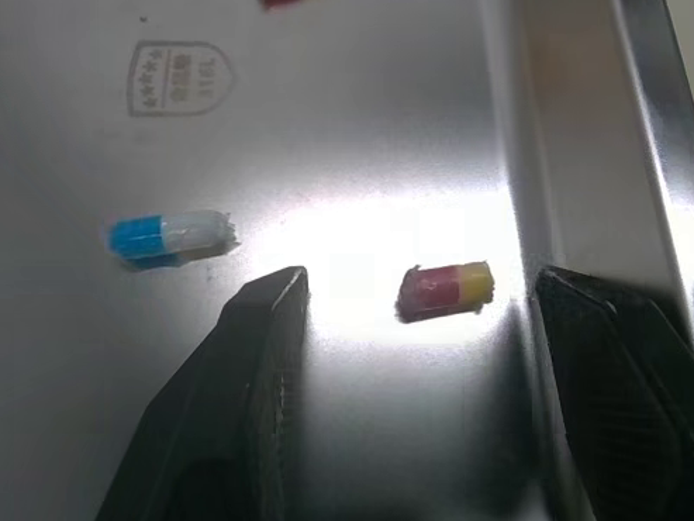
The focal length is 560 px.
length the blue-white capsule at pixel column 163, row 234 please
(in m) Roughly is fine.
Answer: 0.02 m.
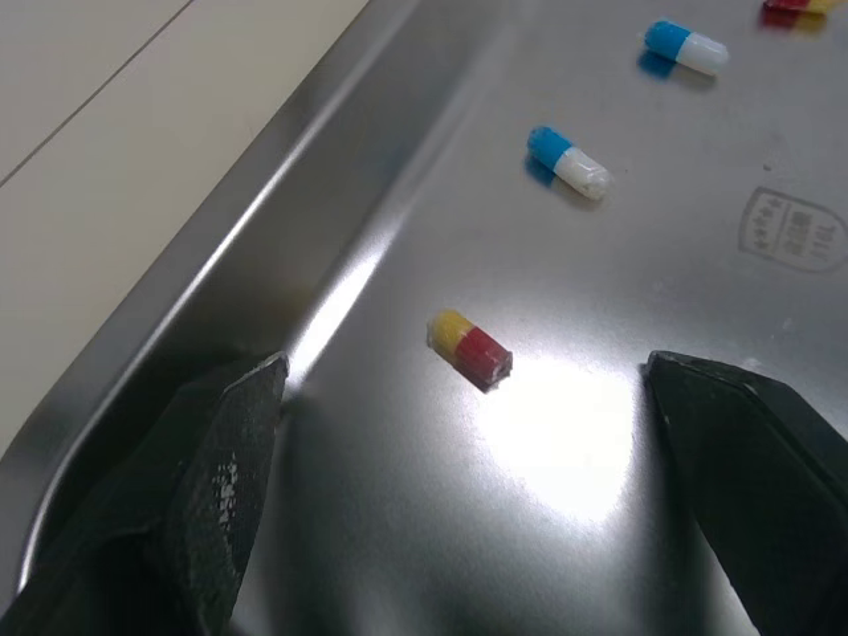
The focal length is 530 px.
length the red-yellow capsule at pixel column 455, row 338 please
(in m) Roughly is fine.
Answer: 0.02 m.
